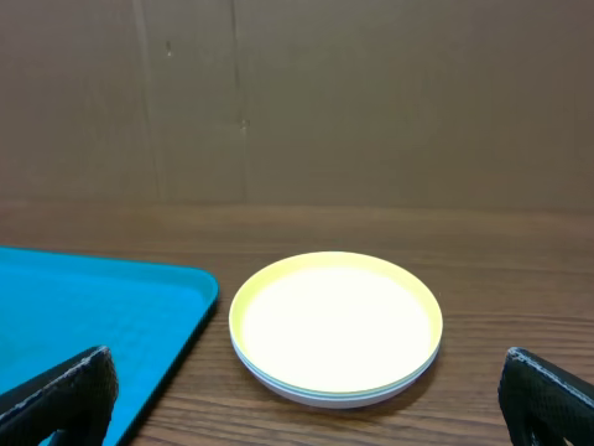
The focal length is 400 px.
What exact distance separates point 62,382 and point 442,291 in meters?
0.40

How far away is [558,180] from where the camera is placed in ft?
1.88

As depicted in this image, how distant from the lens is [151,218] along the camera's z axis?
0.61 metres

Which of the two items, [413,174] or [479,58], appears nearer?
[479,58]

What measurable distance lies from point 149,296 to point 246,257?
12.6cm

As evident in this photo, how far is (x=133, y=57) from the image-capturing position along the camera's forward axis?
23.20 inches

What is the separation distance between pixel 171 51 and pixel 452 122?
1.358 ft

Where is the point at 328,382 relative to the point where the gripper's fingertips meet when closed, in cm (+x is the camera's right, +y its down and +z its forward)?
(2.3, 8.8, 21.5)

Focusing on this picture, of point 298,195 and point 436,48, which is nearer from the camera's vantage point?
point 436,48

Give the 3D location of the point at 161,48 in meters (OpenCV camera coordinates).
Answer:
(-0.194, -0.250, 0.578)

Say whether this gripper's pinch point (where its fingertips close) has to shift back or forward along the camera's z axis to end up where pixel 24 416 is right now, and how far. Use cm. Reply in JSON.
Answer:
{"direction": "back", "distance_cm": 2.8}

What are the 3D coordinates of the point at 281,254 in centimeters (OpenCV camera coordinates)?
(-1.9, 3.9, 50.3)

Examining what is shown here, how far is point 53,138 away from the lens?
25.98 inches

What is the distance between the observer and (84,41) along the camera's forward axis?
58.9 centimetres

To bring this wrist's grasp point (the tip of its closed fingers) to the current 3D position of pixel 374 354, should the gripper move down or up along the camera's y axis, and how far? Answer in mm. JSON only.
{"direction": "down", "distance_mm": 76}

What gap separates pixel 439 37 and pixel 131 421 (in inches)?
21.38

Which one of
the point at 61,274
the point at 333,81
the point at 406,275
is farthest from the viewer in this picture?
the point at 333,81

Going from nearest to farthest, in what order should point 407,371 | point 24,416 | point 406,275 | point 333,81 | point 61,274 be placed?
point 24,416, point 407,371, point 406,275, point 61,274, point 333,81

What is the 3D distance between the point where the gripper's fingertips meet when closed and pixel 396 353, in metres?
0.26

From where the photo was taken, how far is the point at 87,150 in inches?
26.02

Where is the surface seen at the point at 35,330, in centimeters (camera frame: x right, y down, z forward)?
(-24.8, 10.2, 38.4)

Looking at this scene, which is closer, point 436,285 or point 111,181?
point 436,285

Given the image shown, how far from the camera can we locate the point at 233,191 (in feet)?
2.15

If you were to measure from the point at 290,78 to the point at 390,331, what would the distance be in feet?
1.25

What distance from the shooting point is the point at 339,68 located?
21.83 inches

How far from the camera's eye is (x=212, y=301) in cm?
39.8

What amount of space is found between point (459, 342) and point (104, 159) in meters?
0.59
